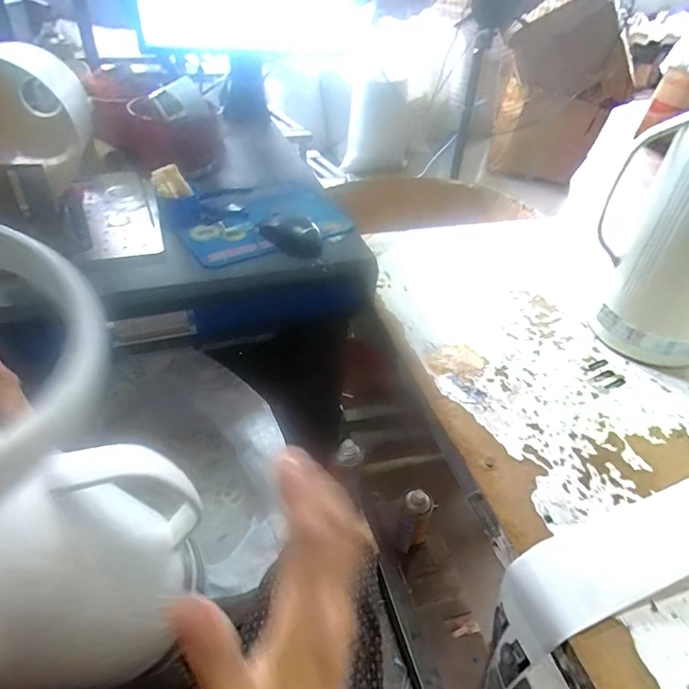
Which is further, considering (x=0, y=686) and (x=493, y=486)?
(x=493, y=486)

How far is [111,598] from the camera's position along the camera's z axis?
1.076 ft

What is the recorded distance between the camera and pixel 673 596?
1.342ft

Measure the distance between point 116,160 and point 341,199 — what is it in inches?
25.74

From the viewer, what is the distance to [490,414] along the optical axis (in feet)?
1.843

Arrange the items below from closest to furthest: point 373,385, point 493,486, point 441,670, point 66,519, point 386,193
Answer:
point 66,519 → point 493,486 → point 441,670 → point 373,385 → point 386,193

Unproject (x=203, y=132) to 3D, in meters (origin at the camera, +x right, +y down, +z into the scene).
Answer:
(-0.275, -0.414, 0.918)

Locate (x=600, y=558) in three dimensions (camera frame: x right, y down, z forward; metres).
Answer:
(0.230, 0.192, 0.424)

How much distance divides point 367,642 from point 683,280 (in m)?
0.564

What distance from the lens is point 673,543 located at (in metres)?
0.430

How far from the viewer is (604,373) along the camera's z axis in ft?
2.079

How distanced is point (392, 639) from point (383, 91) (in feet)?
7.356

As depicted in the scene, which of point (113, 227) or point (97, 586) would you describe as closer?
point (97, 586)

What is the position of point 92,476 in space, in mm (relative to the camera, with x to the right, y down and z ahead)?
(-160, 84, 299)

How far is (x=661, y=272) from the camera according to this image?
587mm

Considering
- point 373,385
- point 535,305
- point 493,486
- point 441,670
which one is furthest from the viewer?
point 373,385

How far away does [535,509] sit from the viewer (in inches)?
18.39

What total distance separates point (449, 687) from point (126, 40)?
278.8 centimetres

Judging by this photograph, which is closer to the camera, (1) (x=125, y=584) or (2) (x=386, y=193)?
(1) (x=125, y=584)

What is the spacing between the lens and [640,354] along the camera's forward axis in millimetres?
660

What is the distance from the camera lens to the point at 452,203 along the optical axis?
140.4cm

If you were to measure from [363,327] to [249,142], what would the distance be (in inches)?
20.09

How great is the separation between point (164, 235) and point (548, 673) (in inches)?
37.07
